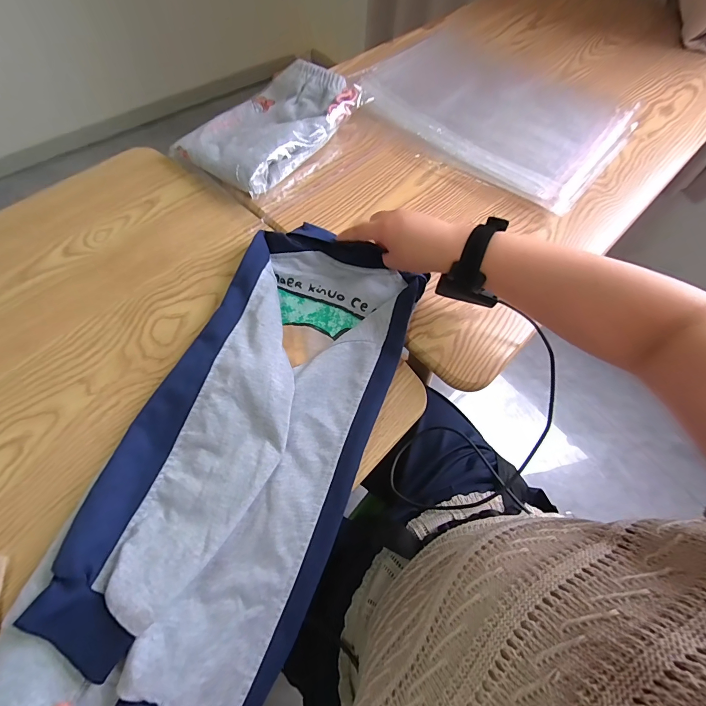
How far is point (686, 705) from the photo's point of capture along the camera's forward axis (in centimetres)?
12.9

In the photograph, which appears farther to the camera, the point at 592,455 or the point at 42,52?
the point at 42,52

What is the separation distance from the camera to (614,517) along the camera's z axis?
42.35 inches

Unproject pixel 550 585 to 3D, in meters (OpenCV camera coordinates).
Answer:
(0.107, 0.126, 0.191)

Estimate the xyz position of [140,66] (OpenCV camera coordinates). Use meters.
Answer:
(-1.123, -1.513, 1.854)

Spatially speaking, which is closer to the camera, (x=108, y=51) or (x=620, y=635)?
(x=620, y=635)

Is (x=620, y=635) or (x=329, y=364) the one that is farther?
(x=329, y=364)

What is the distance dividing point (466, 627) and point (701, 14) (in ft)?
4.17

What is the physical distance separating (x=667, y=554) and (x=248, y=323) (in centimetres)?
37.6

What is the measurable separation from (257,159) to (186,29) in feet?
6.82

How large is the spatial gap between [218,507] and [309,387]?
0.465ft

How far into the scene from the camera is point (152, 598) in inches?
10.94

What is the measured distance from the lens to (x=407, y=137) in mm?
584

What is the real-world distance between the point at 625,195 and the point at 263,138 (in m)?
0.57

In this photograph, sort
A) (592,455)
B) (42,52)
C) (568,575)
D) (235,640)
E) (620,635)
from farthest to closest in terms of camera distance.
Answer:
1. (42,52)
2. (592,455)
3. (235,640)
4. (568,575)
5. (620,635)

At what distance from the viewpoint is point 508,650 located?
0.18 meters

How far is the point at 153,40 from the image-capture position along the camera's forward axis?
1.81 m

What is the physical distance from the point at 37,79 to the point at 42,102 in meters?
0.09

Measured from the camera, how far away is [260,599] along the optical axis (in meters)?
0.31

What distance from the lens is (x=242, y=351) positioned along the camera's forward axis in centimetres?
37.2

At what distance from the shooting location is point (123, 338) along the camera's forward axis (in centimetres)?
41.0

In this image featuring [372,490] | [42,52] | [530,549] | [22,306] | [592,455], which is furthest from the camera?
[42,52]

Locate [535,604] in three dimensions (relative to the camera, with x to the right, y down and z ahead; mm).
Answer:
(97, 134, 187)
